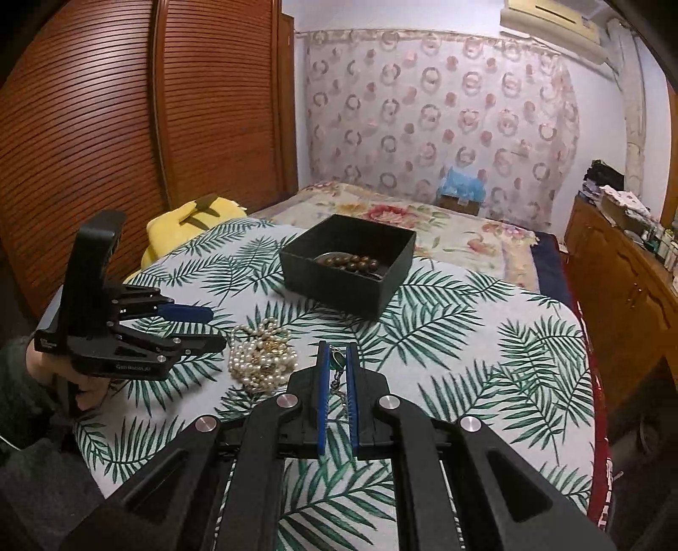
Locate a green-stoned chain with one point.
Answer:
(338, 363)

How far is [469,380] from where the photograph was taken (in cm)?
21.2

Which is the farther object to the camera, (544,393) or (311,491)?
(544,393)

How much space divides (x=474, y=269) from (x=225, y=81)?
1303 millimetres

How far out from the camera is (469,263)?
88.9cm

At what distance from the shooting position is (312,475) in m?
0.153

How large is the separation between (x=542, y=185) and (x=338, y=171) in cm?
176.1

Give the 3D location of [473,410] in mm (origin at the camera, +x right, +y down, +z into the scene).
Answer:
(119, 108, 187)

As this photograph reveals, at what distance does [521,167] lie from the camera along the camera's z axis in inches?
57.59

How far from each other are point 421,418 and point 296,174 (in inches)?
102.12

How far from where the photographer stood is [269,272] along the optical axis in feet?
1.186

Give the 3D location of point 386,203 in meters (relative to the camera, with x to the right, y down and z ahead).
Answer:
(0.264, -0.451, 1.360)

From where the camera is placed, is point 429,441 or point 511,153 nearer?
point 429,441

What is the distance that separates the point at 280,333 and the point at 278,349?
3.4 centimetres

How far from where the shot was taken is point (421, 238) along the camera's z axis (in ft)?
3.484

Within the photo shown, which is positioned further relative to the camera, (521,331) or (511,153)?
(511,153)

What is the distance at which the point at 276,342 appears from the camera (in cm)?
24.8

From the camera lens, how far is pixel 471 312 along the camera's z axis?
11.26 inches
